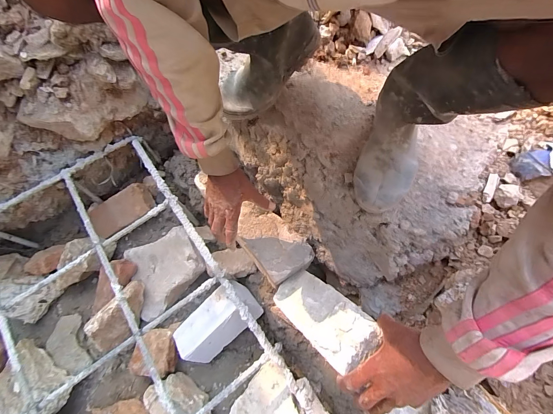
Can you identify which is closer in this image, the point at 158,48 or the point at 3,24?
the point at 158,48

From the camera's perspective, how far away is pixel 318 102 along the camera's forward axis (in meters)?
0.661

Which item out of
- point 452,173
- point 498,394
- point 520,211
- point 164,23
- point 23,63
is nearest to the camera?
point 164,23

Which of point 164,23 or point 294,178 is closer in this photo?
point 164,23

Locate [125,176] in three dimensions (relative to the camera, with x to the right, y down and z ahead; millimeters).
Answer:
(-492, -100, 956)

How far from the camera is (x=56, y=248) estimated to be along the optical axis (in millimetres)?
893

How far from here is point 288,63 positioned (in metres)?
0.588

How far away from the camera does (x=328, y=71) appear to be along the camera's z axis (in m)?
0.686

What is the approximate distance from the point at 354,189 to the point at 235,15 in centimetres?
35.5

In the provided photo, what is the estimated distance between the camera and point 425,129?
597 mm

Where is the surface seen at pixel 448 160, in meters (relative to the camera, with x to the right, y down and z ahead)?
(0.347, -0.095, 0.569)

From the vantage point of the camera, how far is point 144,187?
910 millimetres

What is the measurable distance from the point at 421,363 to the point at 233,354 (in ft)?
1.898

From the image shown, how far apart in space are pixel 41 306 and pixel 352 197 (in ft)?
2.968

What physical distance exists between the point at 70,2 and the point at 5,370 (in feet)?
2.811

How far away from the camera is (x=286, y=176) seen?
65.6 cm

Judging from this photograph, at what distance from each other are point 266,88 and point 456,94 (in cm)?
37.2

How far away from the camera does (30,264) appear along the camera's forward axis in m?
0.838

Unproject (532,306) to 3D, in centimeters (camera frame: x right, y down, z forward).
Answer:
(22.0, 8.5, 24.2)

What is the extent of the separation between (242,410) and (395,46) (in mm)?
910

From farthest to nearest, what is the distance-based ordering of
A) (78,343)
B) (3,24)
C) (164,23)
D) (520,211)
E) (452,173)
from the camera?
(78,343), (3,24), (452,173), (520,211), (164,23)

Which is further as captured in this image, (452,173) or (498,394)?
(452,173)

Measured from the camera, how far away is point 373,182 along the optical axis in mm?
529
